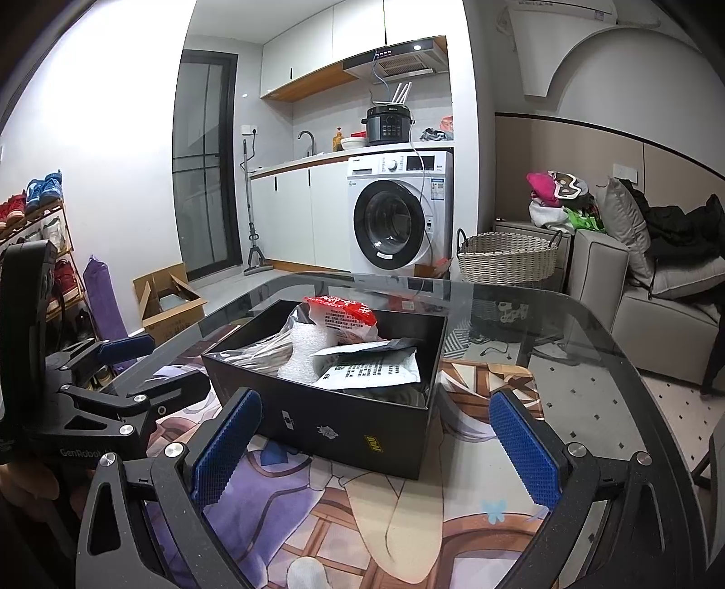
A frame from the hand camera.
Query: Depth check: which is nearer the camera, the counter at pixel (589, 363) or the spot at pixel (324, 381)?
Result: spot at pixel (324, 381)
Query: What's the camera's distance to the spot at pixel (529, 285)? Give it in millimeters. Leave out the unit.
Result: 1024
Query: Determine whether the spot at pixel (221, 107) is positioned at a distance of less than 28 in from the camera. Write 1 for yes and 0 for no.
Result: 0
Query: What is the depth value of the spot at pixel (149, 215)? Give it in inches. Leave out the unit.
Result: 40.9
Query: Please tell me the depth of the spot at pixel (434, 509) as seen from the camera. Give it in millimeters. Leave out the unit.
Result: 147
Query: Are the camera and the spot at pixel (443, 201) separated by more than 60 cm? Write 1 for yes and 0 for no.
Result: 1
